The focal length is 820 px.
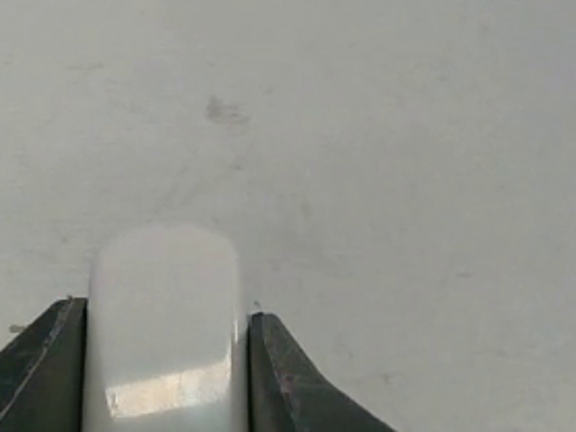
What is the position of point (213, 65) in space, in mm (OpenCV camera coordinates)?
(-35, -69, 374)

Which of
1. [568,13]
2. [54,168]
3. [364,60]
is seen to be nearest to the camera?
[54,168]

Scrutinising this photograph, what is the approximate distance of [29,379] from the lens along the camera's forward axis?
0.331 ft

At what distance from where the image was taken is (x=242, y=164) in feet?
1.17

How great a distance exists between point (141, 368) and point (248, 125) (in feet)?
0.80

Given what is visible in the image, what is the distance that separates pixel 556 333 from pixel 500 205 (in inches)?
2.39

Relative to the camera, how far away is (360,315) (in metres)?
0.34

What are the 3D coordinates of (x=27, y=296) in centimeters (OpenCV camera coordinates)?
(-10.4, 3.2, 31.5)

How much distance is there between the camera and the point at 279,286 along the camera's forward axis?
33.9cm

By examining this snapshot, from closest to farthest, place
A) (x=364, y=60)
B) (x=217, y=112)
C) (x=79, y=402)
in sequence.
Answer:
(x=79, y=402)
(x=217, y=112)
(x=364, y=60)

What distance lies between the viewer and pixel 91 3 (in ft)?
1.23

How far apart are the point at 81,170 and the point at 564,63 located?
9.48 inches

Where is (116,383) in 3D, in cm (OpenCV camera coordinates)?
(-2.8, 2.7, 12.9)

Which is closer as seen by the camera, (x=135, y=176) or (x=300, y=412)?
(x=300, y=412)

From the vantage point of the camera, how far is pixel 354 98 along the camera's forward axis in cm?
38.2

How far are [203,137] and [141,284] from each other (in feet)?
0.74

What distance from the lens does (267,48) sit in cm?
38.3

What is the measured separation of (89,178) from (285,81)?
102 millimetres

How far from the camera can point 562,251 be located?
0.37 metres

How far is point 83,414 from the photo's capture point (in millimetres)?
129

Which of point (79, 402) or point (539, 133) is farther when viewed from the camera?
point (539, 133)

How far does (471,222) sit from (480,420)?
0.09m

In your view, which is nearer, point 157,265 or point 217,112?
point 157,265
